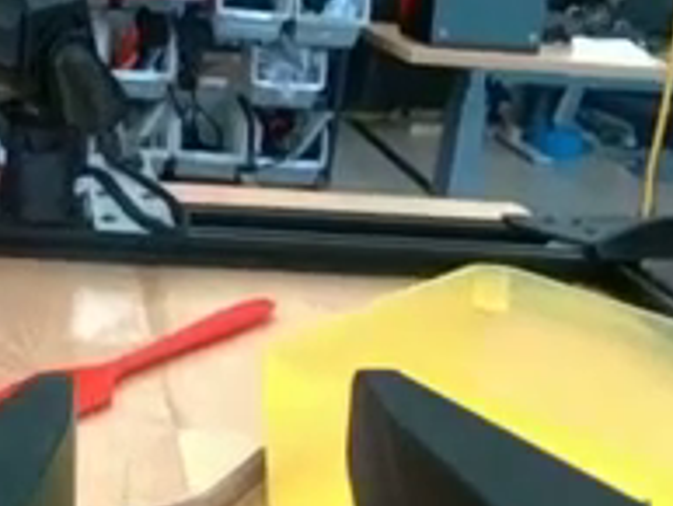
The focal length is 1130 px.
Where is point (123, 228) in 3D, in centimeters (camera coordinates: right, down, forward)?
(-13.5, -1.5, 70.2)

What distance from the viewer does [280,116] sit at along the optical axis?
7.949ft

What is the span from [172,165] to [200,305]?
1710mm

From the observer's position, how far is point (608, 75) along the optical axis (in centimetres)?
236.2

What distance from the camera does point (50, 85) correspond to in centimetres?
63.9

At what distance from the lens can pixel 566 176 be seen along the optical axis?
3797mm

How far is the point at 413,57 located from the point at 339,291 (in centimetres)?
161.9

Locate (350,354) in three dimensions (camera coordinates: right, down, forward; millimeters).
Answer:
(3, 42, 485)

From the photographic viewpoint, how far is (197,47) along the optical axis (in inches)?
92.50

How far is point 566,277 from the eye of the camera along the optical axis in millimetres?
776

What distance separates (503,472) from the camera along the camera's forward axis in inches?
3.37

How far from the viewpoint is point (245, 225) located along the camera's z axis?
2.495 feet

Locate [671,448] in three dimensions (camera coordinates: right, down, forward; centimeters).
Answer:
(14.1, 8.5, 53.4)

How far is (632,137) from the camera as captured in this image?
396.2 centimetres

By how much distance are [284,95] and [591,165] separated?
6.095ft

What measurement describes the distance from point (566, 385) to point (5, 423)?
1.596ft
